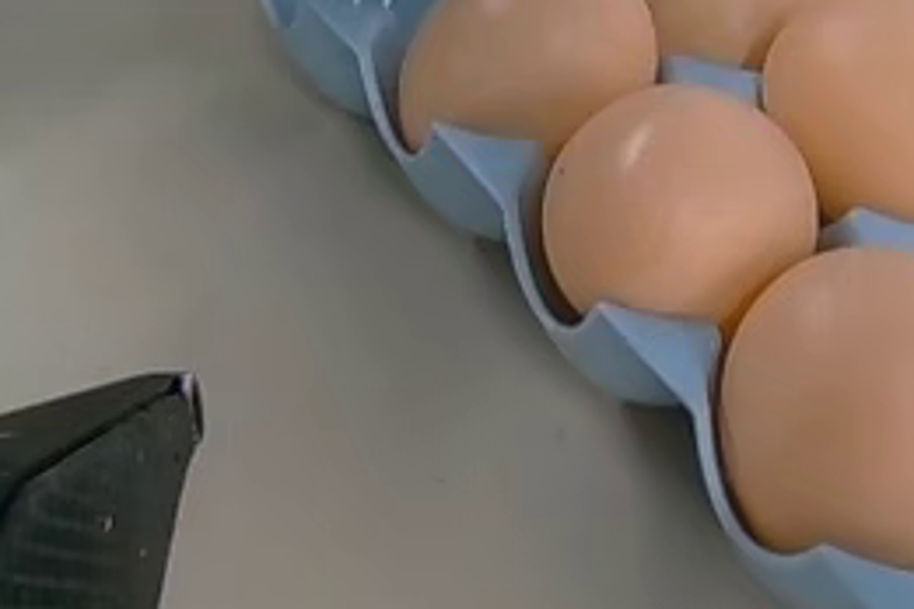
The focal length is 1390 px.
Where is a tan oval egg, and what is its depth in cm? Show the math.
Pixel: (873, 404)
Endpoints: (852, 549), (904, 253)
Size in the image = sqrt((904 - 852)^2 + (549 - 253)^2) = 301 px
True size: about 4.1 cm
Distance from the camera = focal length * true size / size in the image = 1390 * 4.1 / 301 = 18.9 cm
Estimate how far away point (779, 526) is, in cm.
18.4
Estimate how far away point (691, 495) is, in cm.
21.6
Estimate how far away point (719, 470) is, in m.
0.19
